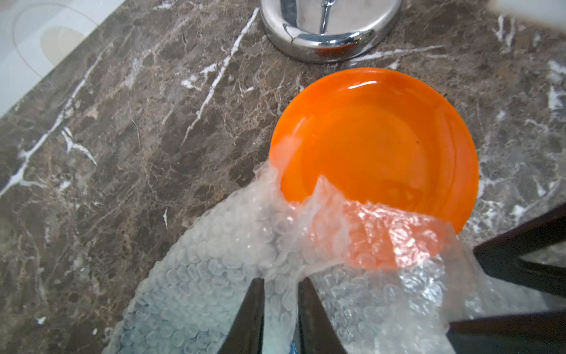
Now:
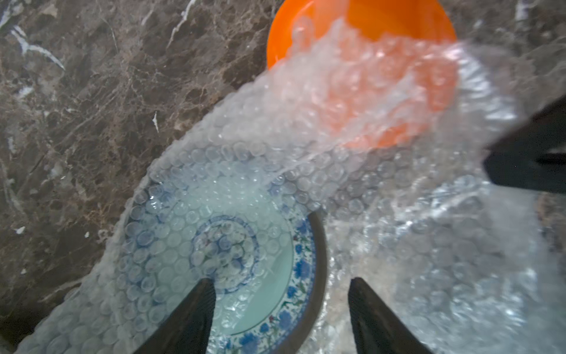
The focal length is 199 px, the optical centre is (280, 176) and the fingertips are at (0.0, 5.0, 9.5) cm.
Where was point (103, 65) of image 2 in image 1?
[126, 162]
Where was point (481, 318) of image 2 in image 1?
out of view
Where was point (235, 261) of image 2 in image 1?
out of view
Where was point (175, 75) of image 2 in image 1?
[187, 171]
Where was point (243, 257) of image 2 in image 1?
out of view
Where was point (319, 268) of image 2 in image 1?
out of view
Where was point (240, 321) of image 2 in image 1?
out of view
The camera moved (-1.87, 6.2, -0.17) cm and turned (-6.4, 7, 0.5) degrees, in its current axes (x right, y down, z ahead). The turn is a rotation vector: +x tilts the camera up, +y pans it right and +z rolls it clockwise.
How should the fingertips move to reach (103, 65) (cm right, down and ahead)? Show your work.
Same point in image 1: (126, 162)
Lens distortion: small, but non-square pixels can throw off triangulation
Depth by eye ≈ 18.4 cm
Right of the camera ≈ -16.5 cm
Down from the camera ≈ -9.7 cm
From the fingertips = (right, down, depth) − fingertips = (-16.5, -9.7, 18.4) − (0.0, 5.0, 9.5) = (-16.5, -14.7, 8.9) cm
If I closed now, would that point be between the fingertips? no
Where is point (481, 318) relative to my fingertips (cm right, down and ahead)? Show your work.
Same point in image 1: out of view, so can't triangulate
Depth by eye ≈ 14.6 cm
Right of the camera ≈ 14.9 cm
Down from the camera ≈ 9.8 cm
From the fingertips = (right, down, depth) − fingertips = (14.9, 9.8, 14.6) − (0.0, 5.0, 9.5) = (14.9, 4.8, 5.1) cm
If I closed now, would that point be between the fingertips? no
